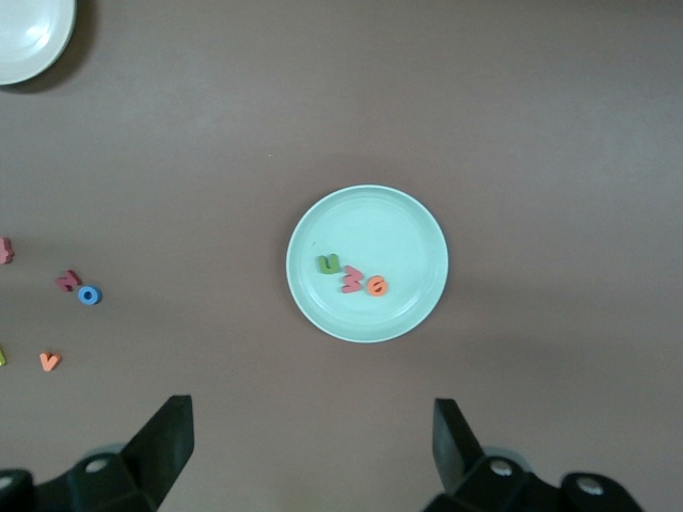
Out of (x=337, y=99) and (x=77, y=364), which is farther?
(x=77, y=364)

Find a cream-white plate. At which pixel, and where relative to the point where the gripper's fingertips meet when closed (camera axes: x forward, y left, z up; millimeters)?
(33, 37), offset (305, 344, 311)

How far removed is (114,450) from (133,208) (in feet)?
1.154

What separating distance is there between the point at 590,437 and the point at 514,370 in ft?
0.512

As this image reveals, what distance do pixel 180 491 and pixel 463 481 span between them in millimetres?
634

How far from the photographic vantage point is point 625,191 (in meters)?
0.514

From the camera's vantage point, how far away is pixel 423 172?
1.674 ft

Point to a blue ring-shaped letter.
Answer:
(90, 294)

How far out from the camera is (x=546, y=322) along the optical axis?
0.546m

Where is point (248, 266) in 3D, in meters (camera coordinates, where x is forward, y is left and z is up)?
(0.534, 0.124, -0.011)

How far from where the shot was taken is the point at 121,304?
1.786 ft

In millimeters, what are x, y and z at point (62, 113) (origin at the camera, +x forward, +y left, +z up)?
(497, 343, 175)

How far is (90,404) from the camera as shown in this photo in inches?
22.57

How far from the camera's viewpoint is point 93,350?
557mm

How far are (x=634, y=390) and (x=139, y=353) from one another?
682 millimetres

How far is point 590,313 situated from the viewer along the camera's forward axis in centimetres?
54.4

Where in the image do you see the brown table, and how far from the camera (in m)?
(534, 128), 0.500 m

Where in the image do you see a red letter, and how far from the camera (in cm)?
[68,281], 53.2 cm

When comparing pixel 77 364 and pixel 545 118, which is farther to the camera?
pixel 77 364

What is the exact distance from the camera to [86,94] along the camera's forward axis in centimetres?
49.3

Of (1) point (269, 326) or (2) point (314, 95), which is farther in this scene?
(1) point (269, 326)

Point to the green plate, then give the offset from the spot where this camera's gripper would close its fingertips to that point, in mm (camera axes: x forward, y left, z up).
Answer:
[368, 213], offset (349, -41, 114)
